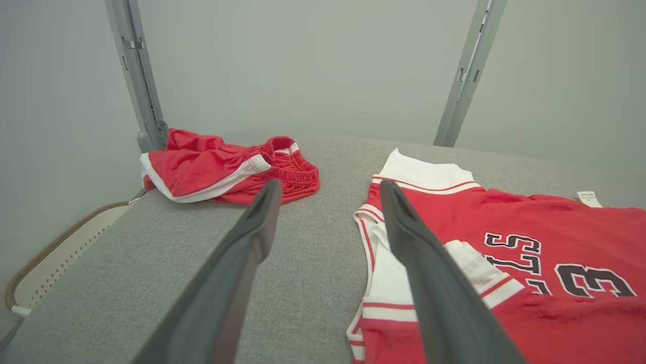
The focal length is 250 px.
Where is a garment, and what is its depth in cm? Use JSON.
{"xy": [205, 168], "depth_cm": 31.9}
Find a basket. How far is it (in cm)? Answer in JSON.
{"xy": [97, 224], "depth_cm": 58.3}
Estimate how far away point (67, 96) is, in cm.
50.5
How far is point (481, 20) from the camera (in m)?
0.658
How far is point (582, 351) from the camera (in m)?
0.192
